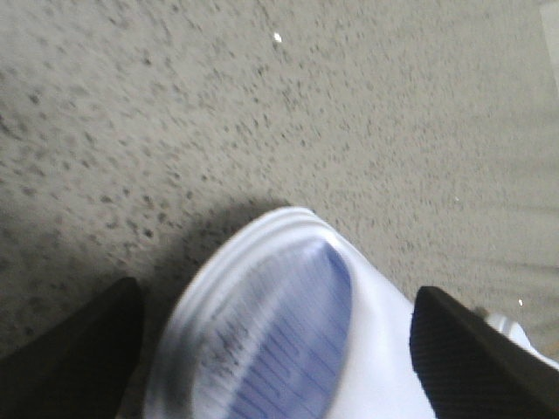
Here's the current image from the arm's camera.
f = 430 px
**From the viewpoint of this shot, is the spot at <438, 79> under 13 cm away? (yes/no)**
no

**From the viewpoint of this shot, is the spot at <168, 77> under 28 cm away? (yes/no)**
yes

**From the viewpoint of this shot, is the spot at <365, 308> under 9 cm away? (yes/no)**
no

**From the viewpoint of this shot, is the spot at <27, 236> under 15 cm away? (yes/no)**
yes

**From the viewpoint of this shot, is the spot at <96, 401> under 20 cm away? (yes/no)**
yes

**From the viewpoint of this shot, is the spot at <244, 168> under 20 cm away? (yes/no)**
yes

